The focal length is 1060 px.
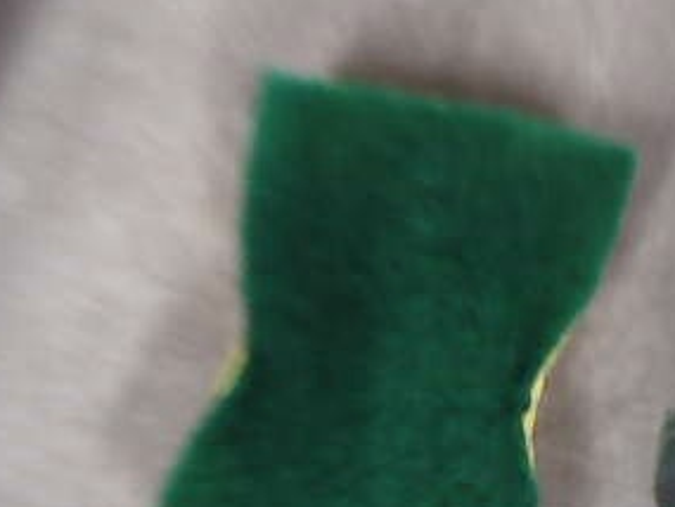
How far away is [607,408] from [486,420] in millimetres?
38

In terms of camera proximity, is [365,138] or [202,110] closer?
[365,138]

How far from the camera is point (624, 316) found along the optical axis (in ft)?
0.683

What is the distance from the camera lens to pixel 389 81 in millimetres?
217

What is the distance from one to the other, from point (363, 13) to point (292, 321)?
0.072 metres

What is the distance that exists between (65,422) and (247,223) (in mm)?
61

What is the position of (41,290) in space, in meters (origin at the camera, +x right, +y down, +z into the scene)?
(-0.061, 0.008, 0.219)

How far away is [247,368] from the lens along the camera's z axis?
187 mm

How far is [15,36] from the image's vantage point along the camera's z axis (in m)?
0.225

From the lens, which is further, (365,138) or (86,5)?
(86,5)

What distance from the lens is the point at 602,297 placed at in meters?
0.209

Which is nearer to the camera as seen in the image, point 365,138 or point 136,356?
point 365,138

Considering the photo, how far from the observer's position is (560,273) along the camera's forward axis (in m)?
0.184

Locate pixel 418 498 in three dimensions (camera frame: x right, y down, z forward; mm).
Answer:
(13, 40, 177)

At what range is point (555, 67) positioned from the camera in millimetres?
214

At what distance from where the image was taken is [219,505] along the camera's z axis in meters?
0.180

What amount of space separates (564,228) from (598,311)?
3.2cm

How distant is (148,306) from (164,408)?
0.021 metres

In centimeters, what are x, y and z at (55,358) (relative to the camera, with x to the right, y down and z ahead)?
(-5.8, 2.2, 21.7)

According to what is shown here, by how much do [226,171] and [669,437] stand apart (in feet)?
0.376

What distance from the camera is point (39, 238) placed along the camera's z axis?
220 millimetres
